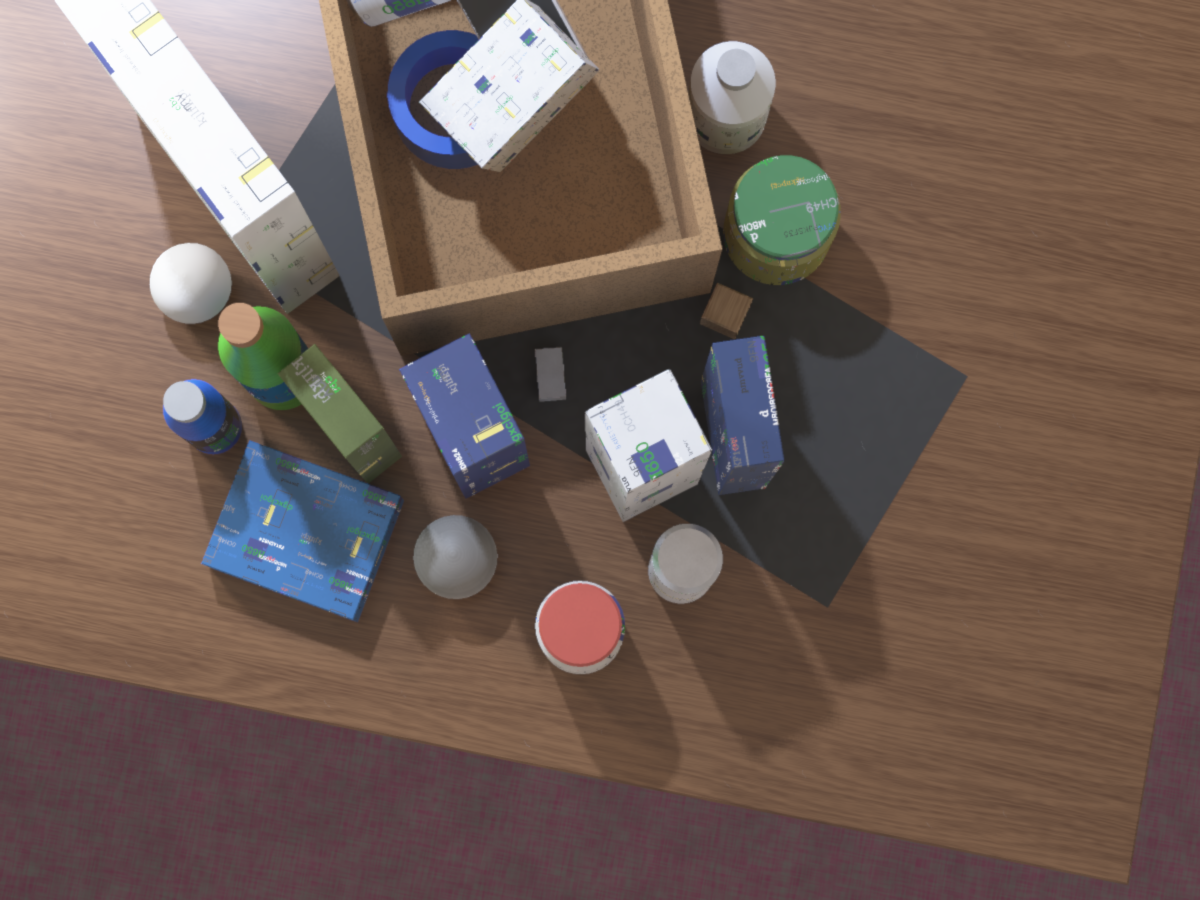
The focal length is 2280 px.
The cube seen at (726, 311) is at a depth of 1.85m.
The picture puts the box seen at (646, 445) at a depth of 1.64m.
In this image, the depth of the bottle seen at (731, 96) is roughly 1.79m.
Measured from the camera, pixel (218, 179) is 1.59m away.
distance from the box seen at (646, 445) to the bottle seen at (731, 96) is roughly 0.32m
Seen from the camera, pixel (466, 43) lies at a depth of 1.86m.
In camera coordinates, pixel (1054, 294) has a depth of 1.88m.
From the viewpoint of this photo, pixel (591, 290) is 1.77m away.
